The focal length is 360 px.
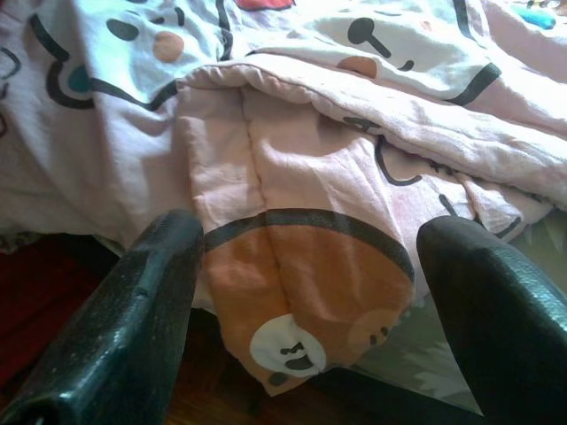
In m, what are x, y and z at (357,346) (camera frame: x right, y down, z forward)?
(0.044, 0.082, 0.215)

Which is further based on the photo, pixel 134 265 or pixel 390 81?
pixel 390 81

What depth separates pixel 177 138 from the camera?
0.839ft

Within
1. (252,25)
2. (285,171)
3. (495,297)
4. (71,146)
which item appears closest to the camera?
(495,297)

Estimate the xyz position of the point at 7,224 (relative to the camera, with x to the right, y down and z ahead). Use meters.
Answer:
(-0.252, 0.012, 0.324)

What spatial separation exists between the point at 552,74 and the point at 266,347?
11.90 inches

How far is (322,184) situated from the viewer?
214 millimetres

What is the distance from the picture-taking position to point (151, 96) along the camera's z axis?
0.270 m

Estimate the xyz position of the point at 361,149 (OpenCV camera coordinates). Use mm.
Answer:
(48, -39, 224)

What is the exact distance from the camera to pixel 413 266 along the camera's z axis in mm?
201

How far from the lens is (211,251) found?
0.743 feet

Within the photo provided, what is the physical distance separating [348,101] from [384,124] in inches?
1.06

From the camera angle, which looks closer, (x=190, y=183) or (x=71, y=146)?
(x=190, y=183)

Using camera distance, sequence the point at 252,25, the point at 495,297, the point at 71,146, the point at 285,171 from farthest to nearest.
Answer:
the point at 252,25 → the point at 71,146 → the point at 285,171 → the point at 495,297

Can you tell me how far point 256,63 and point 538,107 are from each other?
187 millimetres

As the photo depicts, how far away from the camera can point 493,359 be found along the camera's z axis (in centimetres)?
6.9

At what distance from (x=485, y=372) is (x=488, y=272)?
0.068 feet

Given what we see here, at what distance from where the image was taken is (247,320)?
0.220m

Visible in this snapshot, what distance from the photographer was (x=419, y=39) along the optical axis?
0.254m

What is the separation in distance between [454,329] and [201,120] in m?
0.207

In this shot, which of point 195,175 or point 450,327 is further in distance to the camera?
point 195,175

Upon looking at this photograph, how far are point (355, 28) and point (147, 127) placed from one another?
0.562ft

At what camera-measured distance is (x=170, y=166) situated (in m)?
0.252
